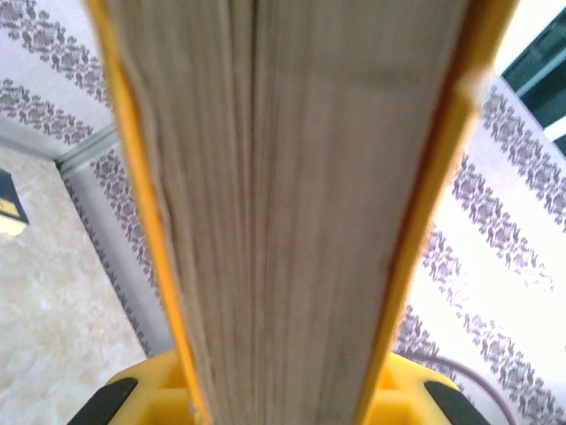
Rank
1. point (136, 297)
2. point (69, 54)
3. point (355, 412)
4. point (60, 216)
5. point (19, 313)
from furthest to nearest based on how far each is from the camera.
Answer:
point (136, 297), point (60, 216), point (69, 54), point (19, 313), point (355, 412)

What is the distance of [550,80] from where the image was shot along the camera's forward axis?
6.564ft

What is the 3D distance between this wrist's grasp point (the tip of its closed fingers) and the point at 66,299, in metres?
0.609

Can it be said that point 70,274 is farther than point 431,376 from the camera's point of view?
Yes

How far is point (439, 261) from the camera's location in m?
0.722

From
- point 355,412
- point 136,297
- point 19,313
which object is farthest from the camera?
point 136,297

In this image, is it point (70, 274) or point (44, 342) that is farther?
point (70, 274)

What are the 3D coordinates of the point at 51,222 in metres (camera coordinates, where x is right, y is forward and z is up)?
(-0.425, 0.650, -0.014)

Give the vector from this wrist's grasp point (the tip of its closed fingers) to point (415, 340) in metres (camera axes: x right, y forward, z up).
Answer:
(0.283, 0.618, -0.223)

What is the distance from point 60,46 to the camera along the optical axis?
58.3 centimetres

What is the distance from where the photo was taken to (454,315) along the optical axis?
2.326ft

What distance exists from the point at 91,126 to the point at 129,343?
48.8 cm

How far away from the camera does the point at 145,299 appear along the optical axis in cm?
78.0

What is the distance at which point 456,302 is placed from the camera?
71.1 centimetres

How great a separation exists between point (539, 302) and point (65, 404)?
0.854 m

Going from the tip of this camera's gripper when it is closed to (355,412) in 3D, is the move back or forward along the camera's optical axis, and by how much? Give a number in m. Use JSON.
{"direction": "back", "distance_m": 0.036}

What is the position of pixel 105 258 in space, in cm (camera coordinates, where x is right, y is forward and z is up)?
(-39.8, 80.3, -9.9)

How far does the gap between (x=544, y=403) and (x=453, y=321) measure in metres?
0.225

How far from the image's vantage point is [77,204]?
818 mm

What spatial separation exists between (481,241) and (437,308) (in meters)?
0.168

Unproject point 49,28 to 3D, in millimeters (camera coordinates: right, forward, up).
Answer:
(-362, 549, 297)

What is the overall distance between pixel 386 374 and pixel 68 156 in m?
0.932

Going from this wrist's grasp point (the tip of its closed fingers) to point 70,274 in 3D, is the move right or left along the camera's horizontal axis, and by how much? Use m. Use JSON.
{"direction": "left", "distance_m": 0.372}

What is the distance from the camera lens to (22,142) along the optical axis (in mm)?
704

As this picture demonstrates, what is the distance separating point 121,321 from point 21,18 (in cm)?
53.5

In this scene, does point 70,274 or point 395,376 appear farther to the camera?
point 70,274

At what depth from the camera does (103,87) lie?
0.712 metres
